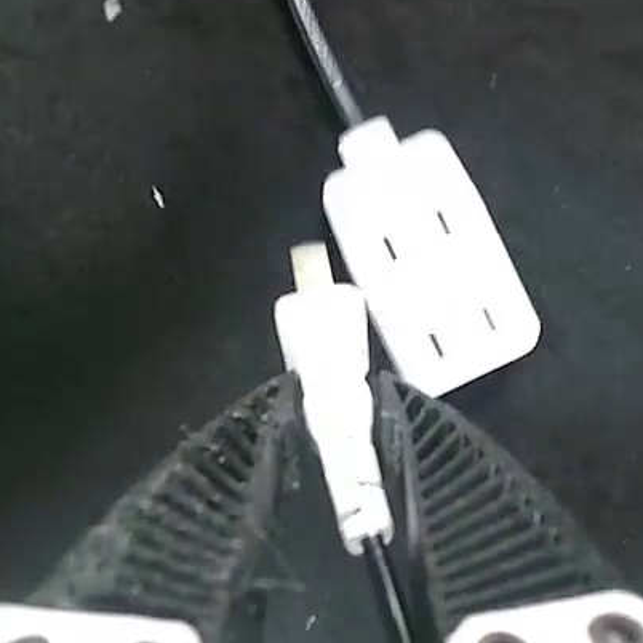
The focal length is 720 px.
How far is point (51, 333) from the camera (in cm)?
15.7
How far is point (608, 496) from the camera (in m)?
0.169
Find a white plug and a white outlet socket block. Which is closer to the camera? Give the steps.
White plug: pixel (319, 319), depth ≈ 12.6 cm
White outlet socket block: pixel (453, 314), depth ≈ 14.7 cm
Compare the depths: 12.6 < 14.7
Closer to the camera: white plug
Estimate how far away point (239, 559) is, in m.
0.087
